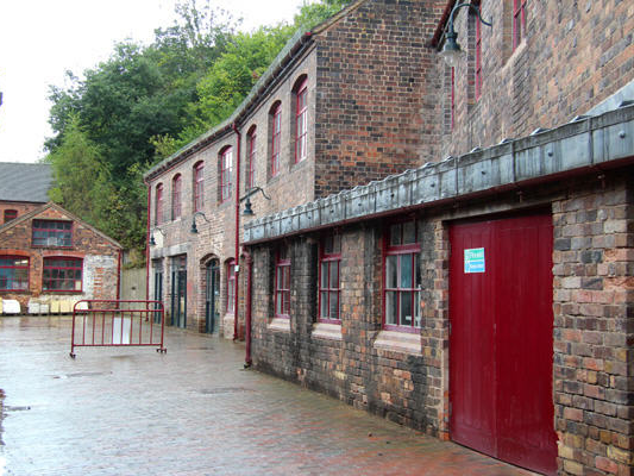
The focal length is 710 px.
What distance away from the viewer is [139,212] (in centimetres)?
4554

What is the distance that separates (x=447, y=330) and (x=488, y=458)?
1.45 metres

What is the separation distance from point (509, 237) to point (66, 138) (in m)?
45.4

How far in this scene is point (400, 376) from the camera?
28.2 feet

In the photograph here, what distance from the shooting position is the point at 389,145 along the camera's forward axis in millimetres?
14181

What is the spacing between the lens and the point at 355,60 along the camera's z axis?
14100 millimetres

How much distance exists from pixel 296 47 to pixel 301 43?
336 millimetres

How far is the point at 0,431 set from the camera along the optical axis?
26.4 feet

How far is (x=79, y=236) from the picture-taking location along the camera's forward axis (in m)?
38.6

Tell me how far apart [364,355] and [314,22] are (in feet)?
81.6

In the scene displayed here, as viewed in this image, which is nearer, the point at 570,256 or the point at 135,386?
the point at 570,256

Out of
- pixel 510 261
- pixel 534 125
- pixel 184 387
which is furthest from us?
pixel 184 387

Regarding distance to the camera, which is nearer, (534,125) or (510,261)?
(510,261)

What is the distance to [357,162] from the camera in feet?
46.0

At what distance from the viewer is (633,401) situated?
17.0 ft

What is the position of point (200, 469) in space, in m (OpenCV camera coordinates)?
(-1.07, 2.13, 6.51)

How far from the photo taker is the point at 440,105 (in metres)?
14.3

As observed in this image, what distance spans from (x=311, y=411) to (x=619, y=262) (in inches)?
207

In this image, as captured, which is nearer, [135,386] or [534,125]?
[534,125]

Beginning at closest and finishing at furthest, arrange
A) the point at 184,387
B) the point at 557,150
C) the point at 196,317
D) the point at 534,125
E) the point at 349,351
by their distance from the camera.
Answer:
the point at 557,150 < the point at 534,125 < the point at 349,351 < the point at 184,387 < the point at 196,317

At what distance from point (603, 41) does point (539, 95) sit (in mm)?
1822

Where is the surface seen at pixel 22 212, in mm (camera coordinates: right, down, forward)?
(-20152, -1747, 48122)

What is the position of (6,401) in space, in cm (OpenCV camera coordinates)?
(-451, 238, 1023)
